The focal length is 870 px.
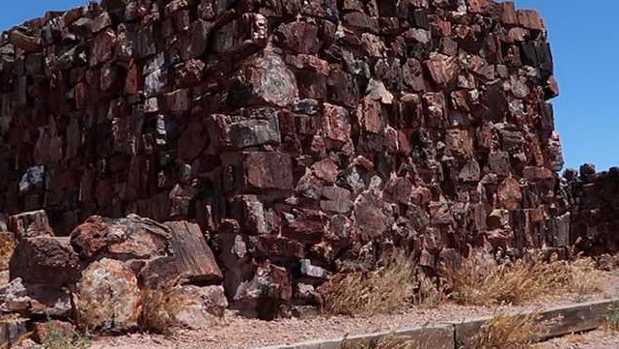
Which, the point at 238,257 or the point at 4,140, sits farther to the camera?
the point at 4,140

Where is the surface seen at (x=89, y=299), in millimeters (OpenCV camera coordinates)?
(-1597, 903, 6272)

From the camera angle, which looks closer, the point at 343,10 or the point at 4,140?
the point at 343,10

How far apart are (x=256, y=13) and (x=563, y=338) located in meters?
4.01

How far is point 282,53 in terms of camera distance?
8.08 metres

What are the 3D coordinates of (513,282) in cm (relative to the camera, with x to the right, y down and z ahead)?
(216, 114, 915)

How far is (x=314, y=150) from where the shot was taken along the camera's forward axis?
8104mm

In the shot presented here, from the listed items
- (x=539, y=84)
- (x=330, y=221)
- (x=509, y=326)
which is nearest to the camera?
(x=509, y=326)

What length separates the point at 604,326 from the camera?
807 cm

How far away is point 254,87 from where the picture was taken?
7.77m

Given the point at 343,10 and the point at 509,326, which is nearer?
the point at 509,326

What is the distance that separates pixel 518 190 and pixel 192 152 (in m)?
4.30

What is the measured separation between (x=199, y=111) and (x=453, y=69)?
126 inches

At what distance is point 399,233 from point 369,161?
81 centimetres

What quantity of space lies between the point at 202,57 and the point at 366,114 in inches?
67.8

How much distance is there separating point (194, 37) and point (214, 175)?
1.41m

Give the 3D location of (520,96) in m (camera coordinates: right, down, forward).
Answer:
(2.62, -0.97, 10.75)

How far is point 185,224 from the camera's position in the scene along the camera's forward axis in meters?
7.62

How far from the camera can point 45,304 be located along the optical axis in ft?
21.1

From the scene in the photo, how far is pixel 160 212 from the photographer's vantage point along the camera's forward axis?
332 inches

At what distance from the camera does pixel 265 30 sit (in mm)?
7970

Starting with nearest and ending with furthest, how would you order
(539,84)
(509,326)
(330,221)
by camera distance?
(509,326), (330,221), (539,84)

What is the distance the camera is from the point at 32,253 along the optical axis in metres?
6.57
